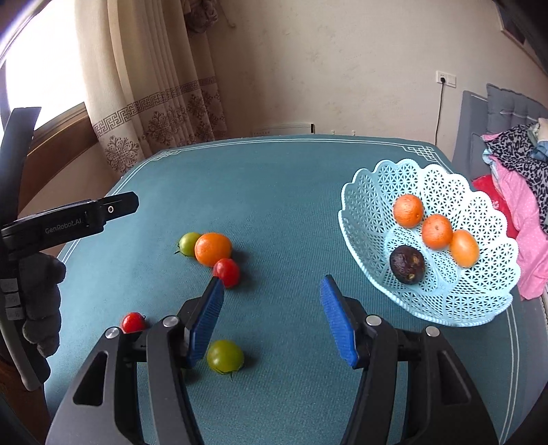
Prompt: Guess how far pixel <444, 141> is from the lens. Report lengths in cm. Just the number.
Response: 106.2

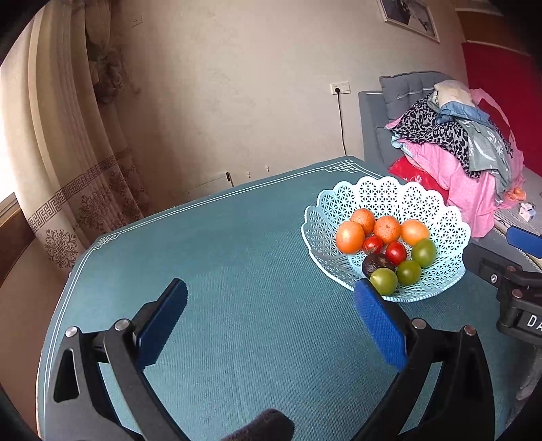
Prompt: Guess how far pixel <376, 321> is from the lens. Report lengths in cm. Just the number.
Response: 7.9

